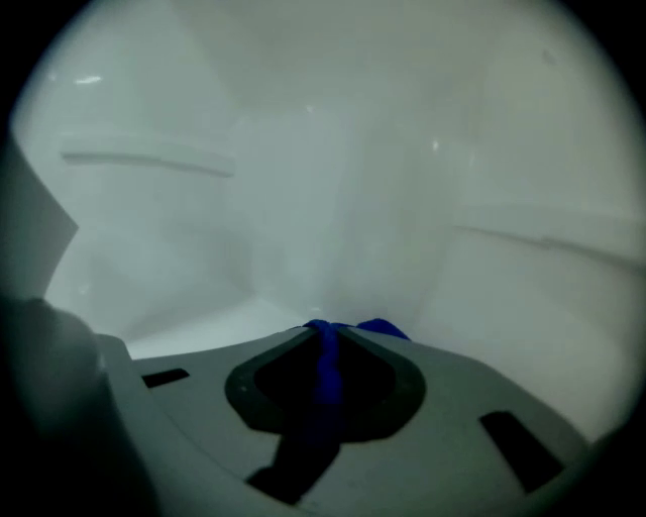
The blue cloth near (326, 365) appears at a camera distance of 9.7 cm.
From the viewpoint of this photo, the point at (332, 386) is 9.2 cm away.
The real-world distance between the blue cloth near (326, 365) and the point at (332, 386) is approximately 1.8 cm.
